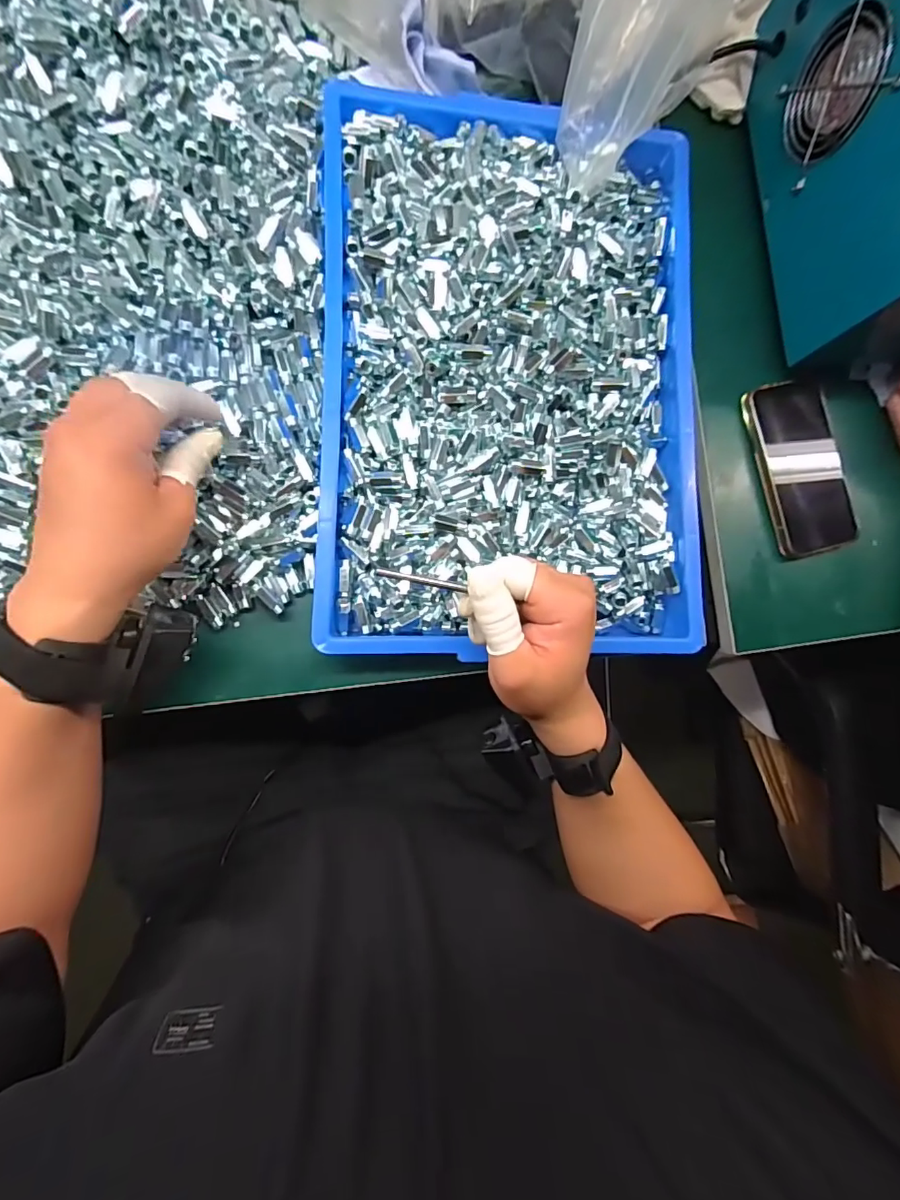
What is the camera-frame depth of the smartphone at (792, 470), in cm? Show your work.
Opposite edges: (775, 384), (821, 554)
Real span across the view ≈ 15.7 cm
Span in pixels = √((821 - 775)² + (554 - 384)²) = 176 px
Focal length ≈ 520 px
Distance = focal length × real span / span in pixels = 520 × 15.7 / 176 = 46.4 cm
